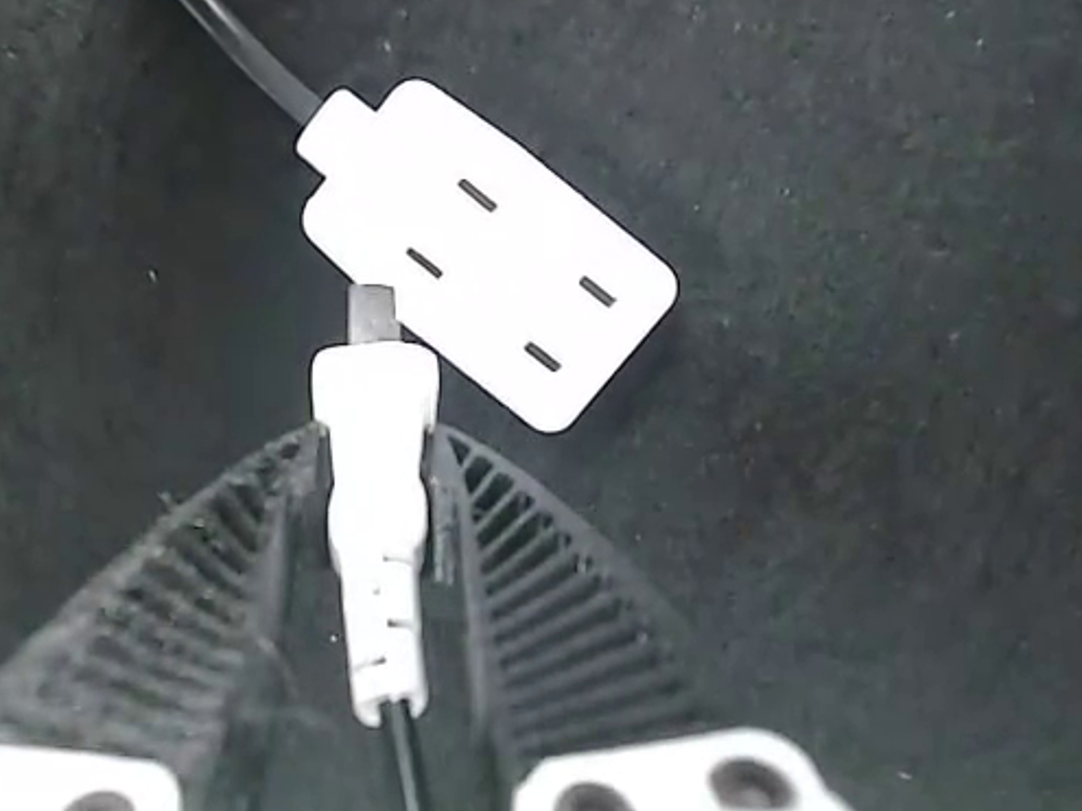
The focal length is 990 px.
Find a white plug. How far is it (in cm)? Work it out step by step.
Pixel: (510, 272)
Opposite edges: (316, 116), (622, 364)
Apparent span = sqrt((622 - 316)^2 + (364 - 116)^2) = 394 px
Real span: about 5.6 cm
Depth = focal length * real span / apparent span = 990 * 5.6 / 394 = 14.1 cm
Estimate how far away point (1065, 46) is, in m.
0.148
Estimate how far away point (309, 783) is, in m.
0.169
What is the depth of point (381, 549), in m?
0.118
